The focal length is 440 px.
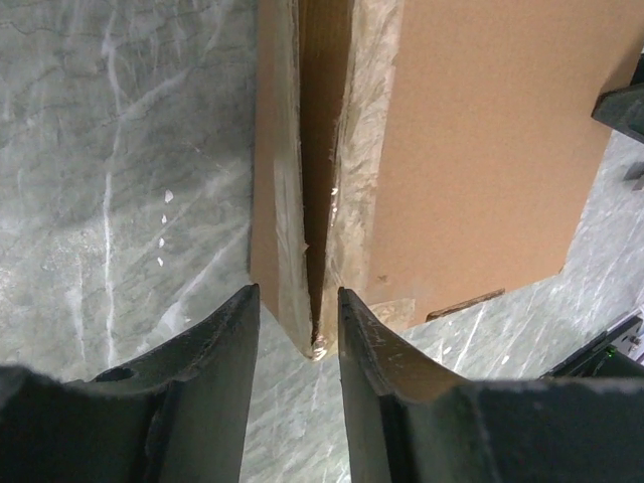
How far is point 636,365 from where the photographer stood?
0.53 m

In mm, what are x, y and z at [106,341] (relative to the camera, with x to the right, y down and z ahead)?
(-95, 44, 189)

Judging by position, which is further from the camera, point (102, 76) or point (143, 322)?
point (143, 322)

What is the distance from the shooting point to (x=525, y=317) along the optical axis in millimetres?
410

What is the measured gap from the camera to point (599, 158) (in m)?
0.23

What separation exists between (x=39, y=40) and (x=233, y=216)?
0.316 ft

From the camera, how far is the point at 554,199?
22.5 cm

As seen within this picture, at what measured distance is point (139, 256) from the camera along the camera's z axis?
0.597ft

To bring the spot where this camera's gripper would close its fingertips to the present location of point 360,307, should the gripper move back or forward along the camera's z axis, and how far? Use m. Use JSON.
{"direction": "back", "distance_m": 0.029}

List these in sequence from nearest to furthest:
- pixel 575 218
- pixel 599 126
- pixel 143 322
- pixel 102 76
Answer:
pixel 102 76, pixel 143 322, pixel 599 126, pixel 575 218

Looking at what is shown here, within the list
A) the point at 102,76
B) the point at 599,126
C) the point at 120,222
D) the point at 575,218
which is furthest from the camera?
the point at 575,218

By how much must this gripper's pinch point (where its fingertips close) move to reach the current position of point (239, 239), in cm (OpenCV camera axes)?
(-3.1, -1.9, 5.7)

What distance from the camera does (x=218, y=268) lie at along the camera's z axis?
20.6 cm

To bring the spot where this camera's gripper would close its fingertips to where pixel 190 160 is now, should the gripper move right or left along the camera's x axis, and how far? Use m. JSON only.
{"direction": "left", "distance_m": 0.046}

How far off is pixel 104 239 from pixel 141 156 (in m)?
0.04

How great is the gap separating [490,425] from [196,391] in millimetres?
50

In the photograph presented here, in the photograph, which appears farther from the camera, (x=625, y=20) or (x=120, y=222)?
(x=625, y=20)

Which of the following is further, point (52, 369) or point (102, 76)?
point (52, 369)

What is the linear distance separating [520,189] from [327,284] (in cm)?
11.1

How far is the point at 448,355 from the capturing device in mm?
358

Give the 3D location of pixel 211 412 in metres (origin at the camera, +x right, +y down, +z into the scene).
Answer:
(-0.020, 0.031, 0.077)

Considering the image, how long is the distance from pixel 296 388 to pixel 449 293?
4.81 inches

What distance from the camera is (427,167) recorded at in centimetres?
16.3

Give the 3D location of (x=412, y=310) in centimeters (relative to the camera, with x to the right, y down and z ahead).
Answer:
(4.0, 3.0, 19.2)

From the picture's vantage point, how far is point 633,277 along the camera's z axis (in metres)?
0.53

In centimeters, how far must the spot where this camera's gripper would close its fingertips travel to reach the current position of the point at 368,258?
3.1

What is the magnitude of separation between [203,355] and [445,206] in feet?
0.40
